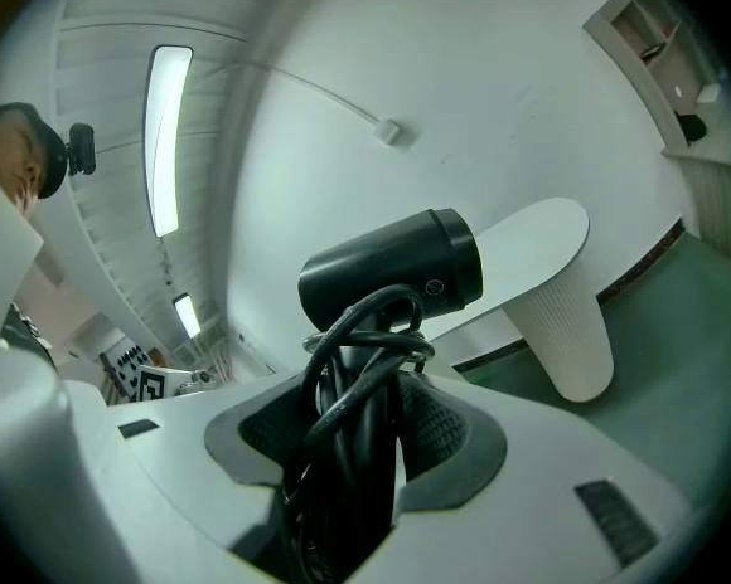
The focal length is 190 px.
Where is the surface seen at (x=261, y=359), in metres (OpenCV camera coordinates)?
(-2.010, 1.337, 3.331)

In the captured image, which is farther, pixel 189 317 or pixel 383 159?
pixel 189 317

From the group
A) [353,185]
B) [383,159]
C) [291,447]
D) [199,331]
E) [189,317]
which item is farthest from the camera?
[199,331]

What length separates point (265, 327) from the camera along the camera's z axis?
2360mm

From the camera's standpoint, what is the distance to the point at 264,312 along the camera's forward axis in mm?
2107

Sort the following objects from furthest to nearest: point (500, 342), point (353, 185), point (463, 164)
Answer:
point (500, 342), point (353, 185), point (463, 164)

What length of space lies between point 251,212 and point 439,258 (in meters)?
1.65

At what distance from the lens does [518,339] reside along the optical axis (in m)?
0.94

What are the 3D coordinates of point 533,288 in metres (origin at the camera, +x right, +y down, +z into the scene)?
(0.337, -0.002, 0.312)

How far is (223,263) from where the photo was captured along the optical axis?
6.471 feet

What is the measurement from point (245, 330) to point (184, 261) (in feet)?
5.03

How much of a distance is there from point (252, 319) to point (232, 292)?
0.46 metres

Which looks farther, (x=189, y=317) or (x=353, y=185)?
(x=189, y=317)

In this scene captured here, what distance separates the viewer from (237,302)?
2367mm

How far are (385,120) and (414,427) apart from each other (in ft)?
3.13

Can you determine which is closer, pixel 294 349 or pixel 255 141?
pixel 255 141

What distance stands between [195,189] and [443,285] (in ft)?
7.02

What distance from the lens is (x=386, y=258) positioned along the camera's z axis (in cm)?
11.5

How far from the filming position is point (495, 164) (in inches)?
22.84

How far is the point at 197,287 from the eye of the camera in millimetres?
2226

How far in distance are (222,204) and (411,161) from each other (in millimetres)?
1706

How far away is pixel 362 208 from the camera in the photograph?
93.5cm

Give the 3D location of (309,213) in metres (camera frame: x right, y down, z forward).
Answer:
(-0.344, -0.484, 1.084)
